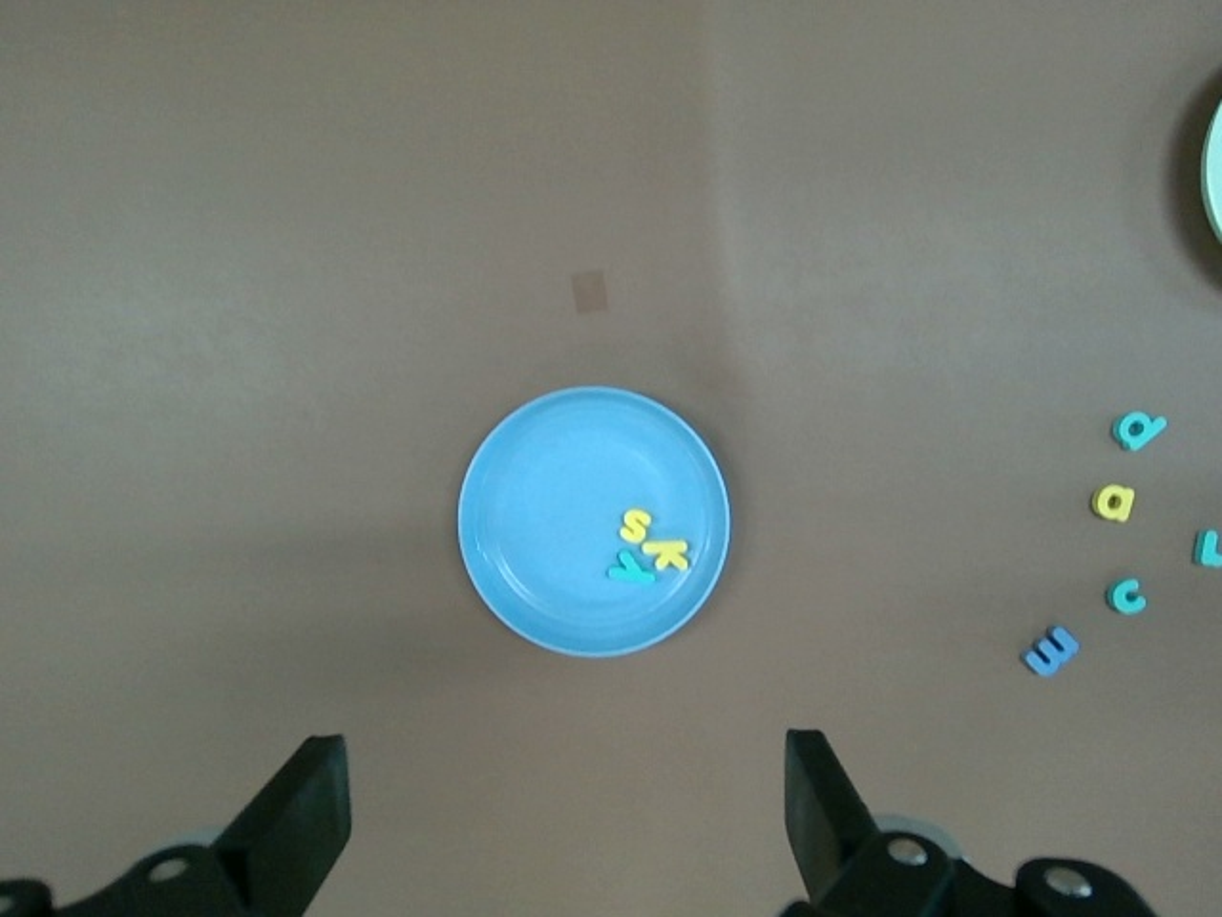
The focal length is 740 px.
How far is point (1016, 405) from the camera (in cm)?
54.3
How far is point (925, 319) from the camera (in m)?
0.539
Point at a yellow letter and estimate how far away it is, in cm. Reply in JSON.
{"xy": [1112, 503], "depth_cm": 54.5}
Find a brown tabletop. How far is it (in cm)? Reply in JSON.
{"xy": [287, 287], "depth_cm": 55.0}
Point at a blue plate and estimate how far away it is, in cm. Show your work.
Position in the image: (592, 520)
Endpoints: (457, 521), (730, 521)
Apparent size = 730 - 457 = 273 px
Actual size ≈ 19.8 cm
Distance = focal length · actual size / apparent size = 740 · 19.8 / 273 = 53.7 cm
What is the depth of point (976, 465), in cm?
54.7
